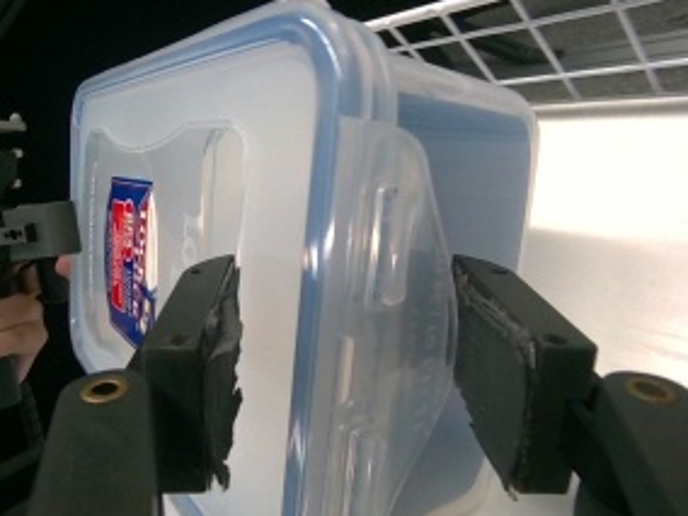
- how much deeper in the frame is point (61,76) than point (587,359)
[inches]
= 36.3
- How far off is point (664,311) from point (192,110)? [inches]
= 5.7
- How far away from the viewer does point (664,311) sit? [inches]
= 6.2
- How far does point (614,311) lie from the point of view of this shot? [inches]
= 6.6
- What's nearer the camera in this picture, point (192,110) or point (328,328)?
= point (328,328)
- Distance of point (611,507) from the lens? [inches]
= 2.5
